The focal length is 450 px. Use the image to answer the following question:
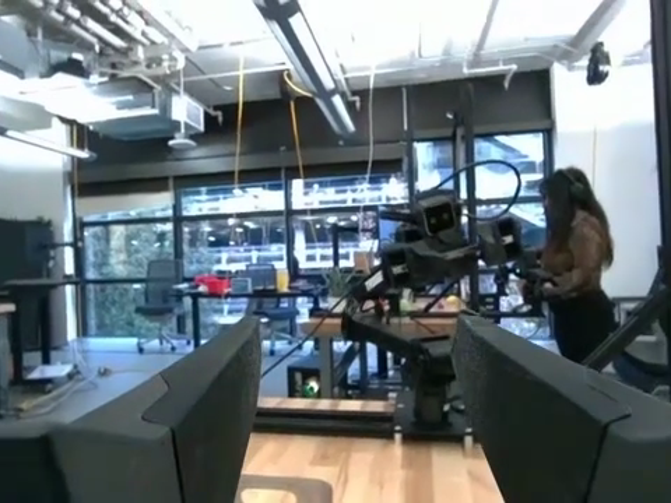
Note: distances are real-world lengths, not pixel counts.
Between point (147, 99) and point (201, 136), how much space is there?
87.0 cm

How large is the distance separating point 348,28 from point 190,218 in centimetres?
274.3

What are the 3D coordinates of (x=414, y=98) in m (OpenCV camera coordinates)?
(0.857, -1.677, 5.020)

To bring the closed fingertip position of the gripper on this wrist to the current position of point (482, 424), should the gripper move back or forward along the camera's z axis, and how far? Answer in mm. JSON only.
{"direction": "back", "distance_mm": 19}

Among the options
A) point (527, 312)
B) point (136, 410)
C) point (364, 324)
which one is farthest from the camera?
point (527, 312)

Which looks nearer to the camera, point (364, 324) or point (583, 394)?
point (583, 394)

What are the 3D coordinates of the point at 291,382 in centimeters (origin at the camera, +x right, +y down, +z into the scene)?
(-28.1, 82.5, 283.9)

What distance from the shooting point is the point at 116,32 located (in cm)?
363.4

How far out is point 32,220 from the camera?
4.691 m

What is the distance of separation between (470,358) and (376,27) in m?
4.399

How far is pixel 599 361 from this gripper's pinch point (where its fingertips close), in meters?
0.719

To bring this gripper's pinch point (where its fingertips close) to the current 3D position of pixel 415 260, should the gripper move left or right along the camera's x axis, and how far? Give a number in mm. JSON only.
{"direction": "right", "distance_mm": 102}

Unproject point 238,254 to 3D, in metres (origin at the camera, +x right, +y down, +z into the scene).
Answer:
(-1.124, 0.040, 5.171)

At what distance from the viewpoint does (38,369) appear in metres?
4.253

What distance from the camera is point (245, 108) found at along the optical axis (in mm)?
5362

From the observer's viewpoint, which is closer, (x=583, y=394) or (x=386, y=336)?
(x=583, y=394)

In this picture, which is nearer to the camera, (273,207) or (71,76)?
(71,76)

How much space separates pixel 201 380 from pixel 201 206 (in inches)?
215.64

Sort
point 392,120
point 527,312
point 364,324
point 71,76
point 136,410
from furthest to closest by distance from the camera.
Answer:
1. point 392,120
2. point 71,76
3. point 527,312
4. point 364,324
5. point 136,410

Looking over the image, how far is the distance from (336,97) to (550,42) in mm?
2117

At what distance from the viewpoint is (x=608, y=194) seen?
430.6 cm

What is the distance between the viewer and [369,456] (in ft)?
2.217

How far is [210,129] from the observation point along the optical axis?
5383 mm

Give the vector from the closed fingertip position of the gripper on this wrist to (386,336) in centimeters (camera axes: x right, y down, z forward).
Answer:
(8.9, 13.6, 73.2)

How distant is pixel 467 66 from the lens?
15.358ft

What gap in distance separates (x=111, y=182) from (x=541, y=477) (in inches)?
241.83

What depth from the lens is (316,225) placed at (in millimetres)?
5058
